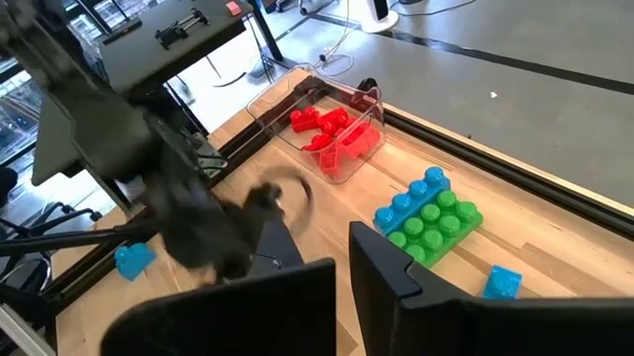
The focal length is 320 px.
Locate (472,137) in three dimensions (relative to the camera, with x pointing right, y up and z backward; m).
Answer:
(0.755, 0.204, -1.627)

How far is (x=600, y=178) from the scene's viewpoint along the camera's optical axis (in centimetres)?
128.4

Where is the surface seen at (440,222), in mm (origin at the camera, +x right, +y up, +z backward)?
(160, -61, -440)

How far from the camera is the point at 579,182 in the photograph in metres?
1.30

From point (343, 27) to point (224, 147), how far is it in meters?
2.46

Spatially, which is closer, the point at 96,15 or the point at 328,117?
the point at 328,117

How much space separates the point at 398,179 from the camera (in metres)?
0.55

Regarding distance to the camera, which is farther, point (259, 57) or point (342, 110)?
point (259, 57)

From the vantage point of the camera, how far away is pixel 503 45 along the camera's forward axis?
197.9 centimetres

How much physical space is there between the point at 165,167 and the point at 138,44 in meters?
0.95

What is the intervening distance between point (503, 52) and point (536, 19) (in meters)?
0.38

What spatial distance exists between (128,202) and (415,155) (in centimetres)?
44.4

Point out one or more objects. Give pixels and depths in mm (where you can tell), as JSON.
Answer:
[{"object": "clear tray", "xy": [349, 127]}, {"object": "joined blue-and-green slab", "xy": [428, 217], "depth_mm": 449}]

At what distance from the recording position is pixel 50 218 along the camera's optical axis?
2.35 m

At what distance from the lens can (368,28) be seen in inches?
103.16

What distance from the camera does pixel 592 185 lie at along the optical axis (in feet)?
4.19

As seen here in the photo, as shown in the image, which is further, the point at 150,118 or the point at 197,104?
the point at 197,104

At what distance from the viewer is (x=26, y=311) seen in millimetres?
584
